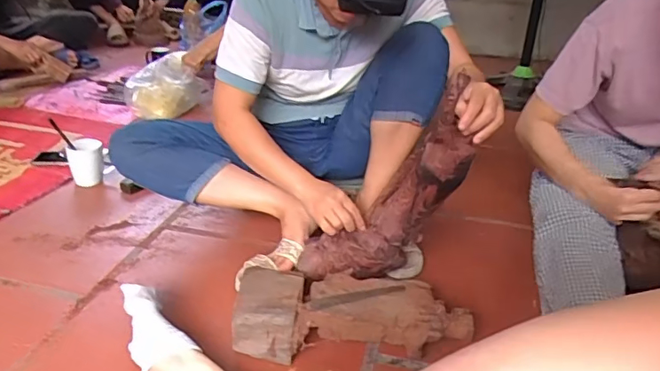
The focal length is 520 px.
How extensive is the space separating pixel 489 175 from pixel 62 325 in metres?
1.12

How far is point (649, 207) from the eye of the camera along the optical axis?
34.88 inches

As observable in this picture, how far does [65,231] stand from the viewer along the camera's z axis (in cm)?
112.2

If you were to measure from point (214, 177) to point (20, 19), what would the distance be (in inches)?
68.28

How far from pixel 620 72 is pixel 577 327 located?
2.810 feet

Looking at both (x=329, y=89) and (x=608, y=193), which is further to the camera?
(x=329, y=89)

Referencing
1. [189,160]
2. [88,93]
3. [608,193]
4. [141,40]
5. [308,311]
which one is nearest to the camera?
[308,311]

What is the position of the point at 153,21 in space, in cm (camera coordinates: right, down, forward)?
(-89.8, -83.4, 263.5)

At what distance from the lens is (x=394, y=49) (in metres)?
0.98

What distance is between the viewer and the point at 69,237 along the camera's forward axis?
1.10 metres

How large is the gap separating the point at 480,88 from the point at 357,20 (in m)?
0.28

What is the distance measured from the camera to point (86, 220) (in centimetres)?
115.7

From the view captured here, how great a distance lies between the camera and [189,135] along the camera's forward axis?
1031mm

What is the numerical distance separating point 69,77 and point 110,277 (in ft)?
4.42

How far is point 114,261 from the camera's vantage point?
101.8 centimetres

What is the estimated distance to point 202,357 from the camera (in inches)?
29.11

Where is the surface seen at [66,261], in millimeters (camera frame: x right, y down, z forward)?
(-517, 149, 1015)

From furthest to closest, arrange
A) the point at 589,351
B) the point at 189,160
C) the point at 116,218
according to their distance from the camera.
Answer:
the point at 116,218 > the point at 189,160 > the point at 589,351

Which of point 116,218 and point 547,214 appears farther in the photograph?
point 116,218

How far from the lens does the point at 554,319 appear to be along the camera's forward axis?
0.33m

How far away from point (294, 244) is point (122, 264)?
0.34 m

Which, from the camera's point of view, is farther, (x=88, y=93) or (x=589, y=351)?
(x=88, y=93)

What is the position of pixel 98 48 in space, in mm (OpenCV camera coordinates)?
(-1075, -637, 2403)
